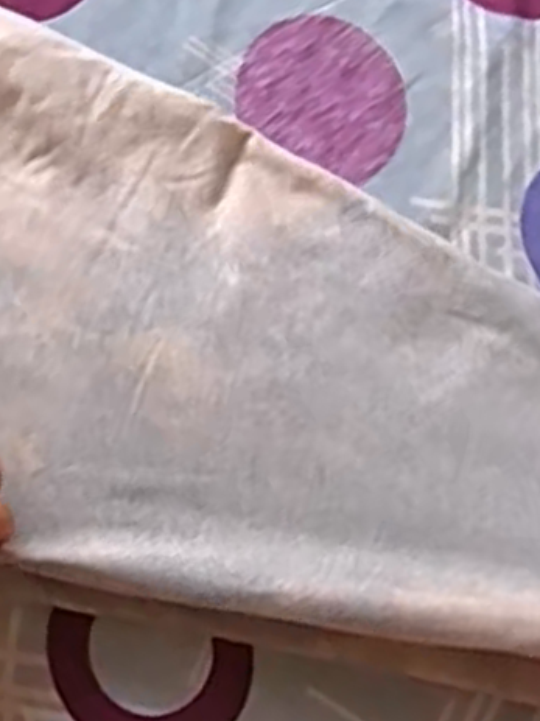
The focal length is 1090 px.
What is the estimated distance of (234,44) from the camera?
0.567 metres

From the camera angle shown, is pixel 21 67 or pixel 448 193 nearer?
pixel 21 67

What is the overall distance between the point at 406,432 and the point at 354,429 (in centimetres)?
2.3

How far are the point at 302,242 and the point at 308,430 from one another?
9.3 cm

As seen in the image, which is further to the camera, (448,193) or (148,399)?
(448,193)

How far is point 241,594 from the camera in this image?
0.454 meters

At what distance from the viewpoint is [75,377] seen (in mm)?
491

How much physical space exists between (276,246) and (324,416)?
3.35 inches

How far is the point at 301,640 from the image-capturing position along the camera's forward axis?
1.643 feet

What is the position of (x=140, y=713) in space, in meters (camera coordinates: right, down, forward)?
(-0.058, 0.157, 0.486)

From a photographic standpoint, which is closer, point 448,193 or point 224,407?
point 224,407

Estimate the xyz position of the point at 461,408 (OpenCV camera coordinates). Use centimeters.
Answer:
(8.4, 2.1, 49.7)

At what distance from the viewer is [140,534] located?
0.476m

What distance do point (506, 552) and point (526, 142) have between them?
0.226m

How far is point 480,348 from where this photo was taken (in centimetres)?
51.5

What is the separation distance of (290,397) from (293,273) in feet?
0.201

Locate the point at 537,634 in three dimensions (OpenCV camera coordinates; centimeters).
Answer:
(10.4, 10.7, 44.3)

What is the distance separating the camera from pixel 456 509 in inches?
18.65

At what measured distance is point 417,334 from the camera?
1.673 ft

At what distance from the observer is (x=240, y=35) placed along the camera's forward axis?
1.865 feet

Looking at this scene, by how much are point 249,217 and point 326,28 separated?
0.131 m
